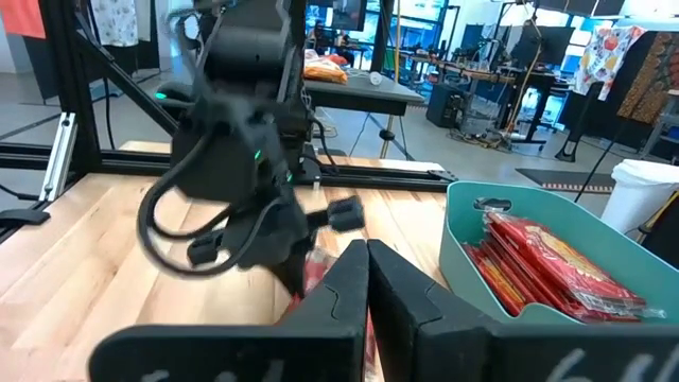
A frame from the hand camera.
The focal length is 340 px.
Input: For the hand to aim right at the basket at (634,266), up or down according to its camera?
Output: down
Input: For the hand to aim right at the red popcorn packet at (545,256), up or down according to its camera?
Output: down
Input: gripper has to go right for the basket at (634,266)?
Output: yes
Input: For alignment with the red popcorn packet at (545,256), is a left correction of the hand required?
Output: no
